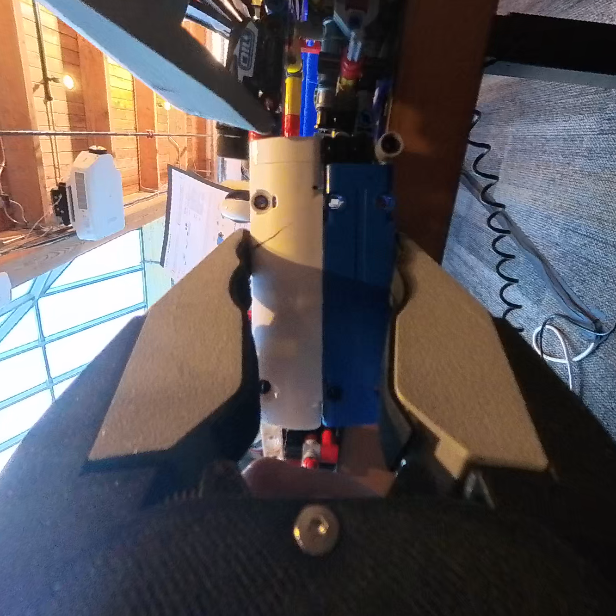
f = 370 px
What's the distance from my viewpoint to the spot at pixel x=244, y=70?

Around 12.3 cm

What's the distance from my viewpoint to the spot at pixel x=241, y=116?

Around 10.1 cm

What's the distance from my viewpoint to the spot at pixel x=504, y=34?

Around 38.5 cm

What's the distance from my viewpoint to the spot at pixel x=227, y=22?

Around 13.6 cm

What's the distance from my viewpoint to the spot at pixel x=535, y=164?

Around 114.4 cm

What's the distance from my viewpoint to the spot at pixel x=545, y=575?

Around 4.9 cm

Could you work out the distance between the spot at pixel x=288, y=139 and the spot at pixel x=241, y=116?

Around 1.6 cm

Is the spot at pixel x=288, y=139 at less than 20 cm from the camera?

Yes

